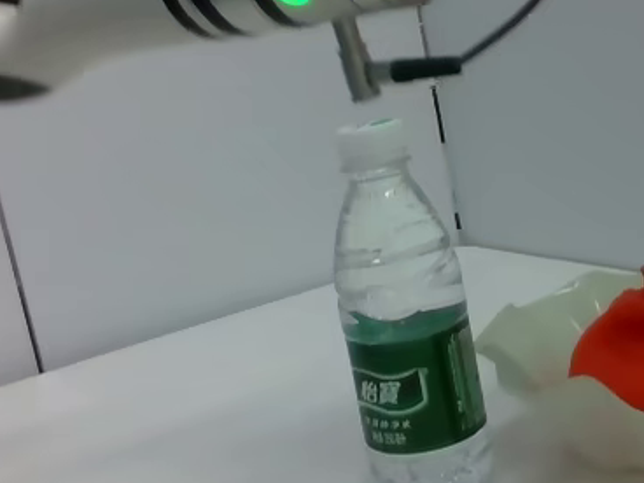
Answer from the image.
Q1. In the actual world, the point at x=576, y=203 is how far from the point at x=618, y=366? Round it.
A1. 39 centimeters.

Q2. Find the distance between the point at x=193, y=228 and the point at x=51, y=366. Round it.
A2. 16 centimeters.

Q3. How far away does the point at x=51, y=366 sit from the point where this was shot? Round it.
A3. 92 centimeters.

